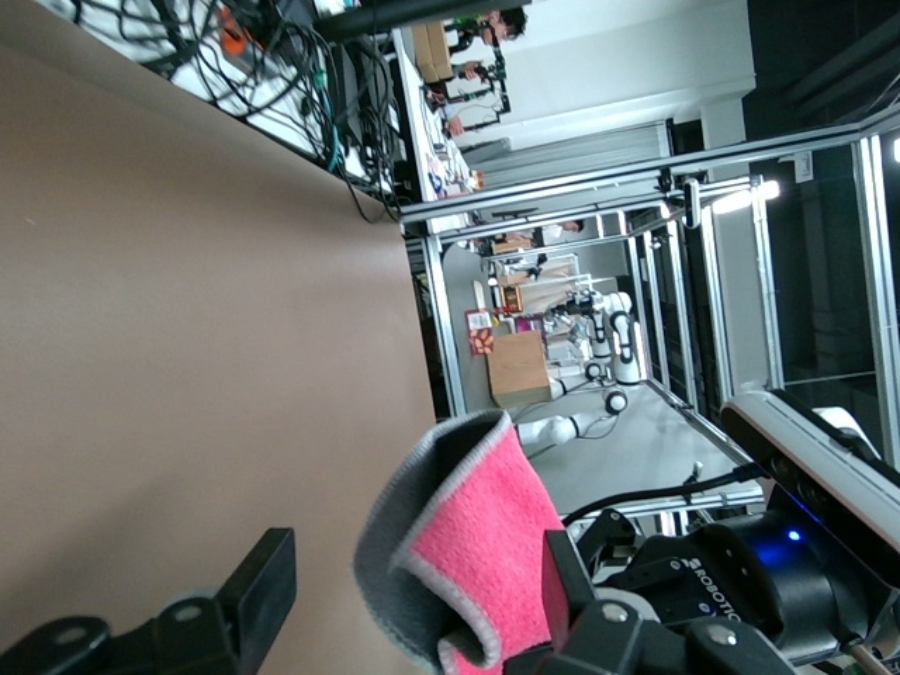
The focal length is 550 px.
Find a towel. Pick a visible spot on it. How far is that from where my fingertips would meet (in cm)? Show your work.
Where the fingertips would meet: at (420, 549), depth ≈ 16.4 cm
Towel: at (477, 546), depth ≈ 17.8 cm
Ahead = object depth − fingertip depth = 17.8 − 16.4 = 1.4 cm
Right of the fingertips ≈ 1.8 cm
Down from the fingertips ≈ 0.4 cm
Total distance = √(ahead² + right² + down²) = √(1.4² + 1.8² + 0.4²) = 2.3 cm
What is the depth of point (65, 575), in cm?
33.9
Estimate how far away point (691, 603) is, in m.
0.212
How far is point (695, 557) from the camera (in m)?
0.232
